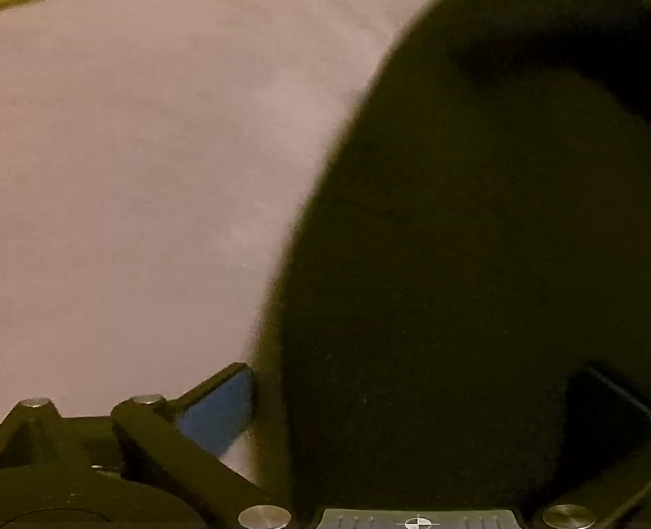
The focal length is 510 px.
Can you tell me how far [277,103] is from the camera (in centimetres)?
22.3

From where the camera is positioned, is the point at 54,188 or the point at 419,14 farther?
the point at 419,14

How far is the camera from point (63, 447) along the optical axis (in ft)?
0.267

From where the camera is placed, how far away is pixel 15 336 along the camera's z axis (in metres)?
0.149

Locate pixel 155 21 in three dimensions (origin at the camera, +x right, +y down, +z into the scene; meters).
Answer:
(-0.097, -0.128, 0.245)

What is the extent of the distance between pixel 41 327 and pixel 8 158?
8.2 cm

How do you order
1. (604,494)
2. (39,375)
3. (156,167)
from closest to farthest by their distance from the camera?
(604,494)
(39,375)
(156,167)

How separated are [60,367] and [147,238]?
0.182 ft

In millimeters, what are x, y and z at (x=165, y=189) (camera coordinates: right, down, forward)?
(-62, -28, 189)

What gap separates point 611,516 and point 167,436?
74mm

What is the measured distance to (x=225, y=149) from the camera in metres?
0.204

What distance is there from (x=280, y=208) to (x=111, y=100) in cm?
9.9

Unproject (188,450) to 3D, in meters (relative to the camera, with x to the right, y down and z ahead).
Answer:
(-0.025, 0.032, 0.083)

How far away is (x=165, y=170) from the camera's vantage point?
19.3cm

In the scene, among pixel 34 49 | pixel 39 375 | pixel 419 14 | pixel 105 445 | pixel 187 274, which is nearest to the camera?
pixel 105 445

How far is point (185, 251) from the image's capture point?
17.6 centimetres

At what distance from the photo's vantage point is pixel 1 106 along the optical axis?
0.653 ft

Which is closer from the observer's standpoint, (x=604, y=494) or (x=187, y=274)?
(x=604, y=494)

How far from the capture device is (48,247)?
0.168 m

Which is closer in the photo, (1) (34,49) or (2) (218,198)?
(2) (218,198)

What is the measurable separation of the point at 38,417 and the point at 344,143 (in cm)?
16.3

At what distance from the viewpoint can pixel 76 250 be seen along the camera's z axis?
17.0 centimetres

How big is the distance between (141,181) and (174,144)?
0.073 ft
